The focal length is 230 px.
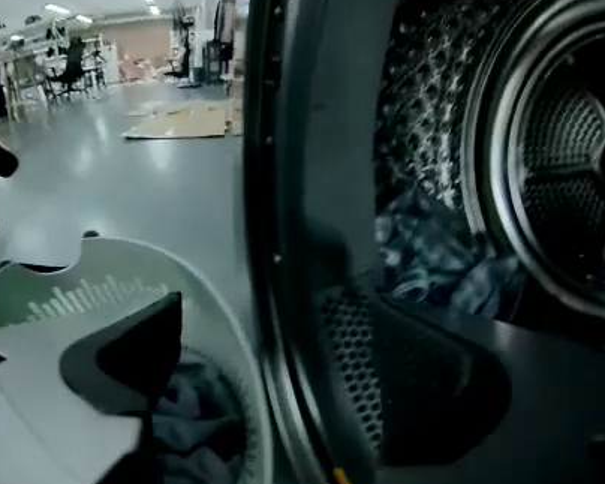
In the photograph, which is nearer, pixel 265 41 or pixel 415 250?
pixel 265 41

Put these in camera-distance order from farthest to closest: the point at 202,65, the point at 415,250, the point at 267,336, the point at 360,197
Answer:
the point at 202,65
the point at 415,250
the point at 267,336
the point at 360,197

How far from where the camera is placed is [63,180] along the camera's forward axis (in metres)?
0.683

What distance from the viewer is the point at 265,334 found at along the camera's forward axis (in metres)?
0.179

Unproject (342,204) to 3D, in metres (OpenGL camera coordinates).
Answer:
(0.025, 0.022, -0.138)

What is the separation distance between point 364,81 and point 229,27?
10.310ft

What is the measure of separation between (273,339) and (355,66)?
193 mm

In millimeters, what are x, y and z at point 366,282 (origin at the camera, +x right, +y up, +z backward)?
(46, -30, -166)

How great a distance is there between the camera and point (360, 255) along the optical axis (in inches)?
6.54

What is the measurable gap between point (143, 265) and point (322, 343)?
222mm

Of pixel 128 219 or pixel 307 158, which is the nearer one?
pixel 307 158

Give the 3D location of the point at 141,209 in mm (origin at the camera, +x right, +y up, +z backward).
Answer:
(-558, 94, -664)

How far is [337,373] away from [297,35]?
18.5 cm

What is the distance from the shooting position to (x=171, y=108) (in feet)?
5.260

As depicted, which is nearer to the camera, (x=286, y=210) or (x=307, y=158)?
(x=307, y=158)

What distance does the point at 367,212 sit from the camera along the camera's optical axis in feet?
0.523

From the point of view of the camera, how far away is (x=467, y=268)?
219mm

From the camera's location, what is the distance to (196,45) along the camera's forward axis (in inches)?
102.42

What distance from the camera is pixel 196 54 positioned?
8.939ft

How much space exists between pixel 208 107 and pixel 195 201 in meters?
1.516

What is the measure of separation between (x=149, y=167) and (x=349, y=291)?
1090 millimetres

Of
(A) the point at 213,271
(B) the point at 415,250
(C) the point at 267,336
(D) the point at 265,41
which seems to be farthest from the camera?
(A) the point at 213,271

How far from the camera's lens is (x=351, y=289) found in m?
0.161
